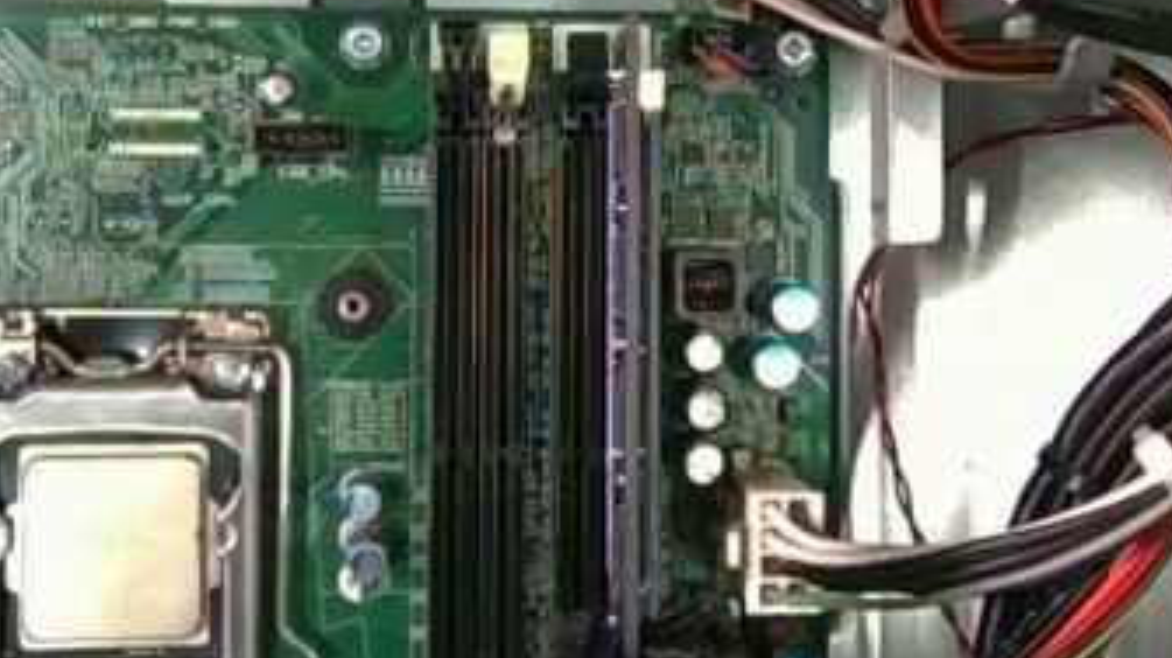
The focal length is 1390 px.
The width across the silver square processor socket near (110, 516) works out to 3.1 cm.
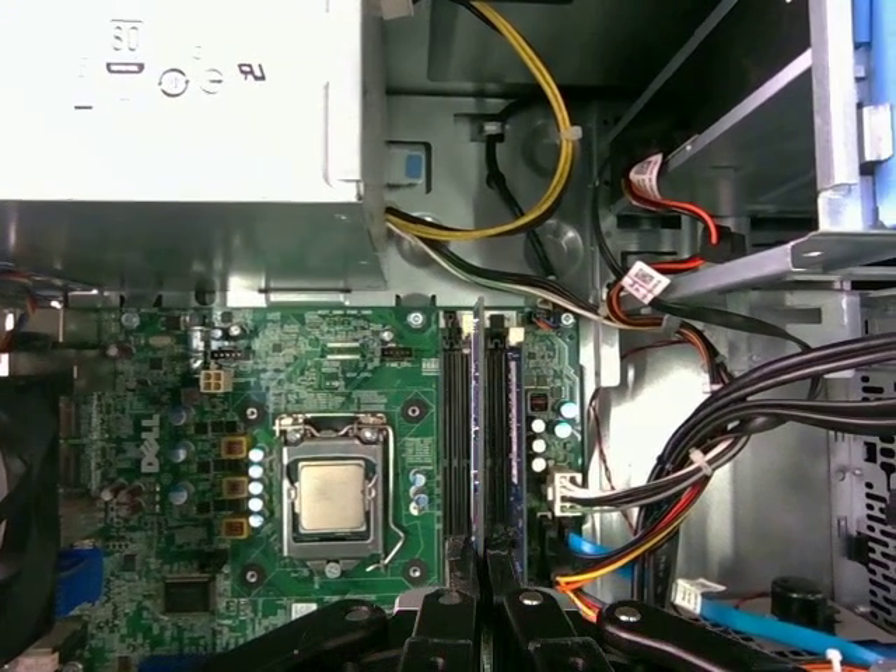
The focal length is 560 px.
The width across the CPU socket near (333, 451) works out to 4.5 cm.
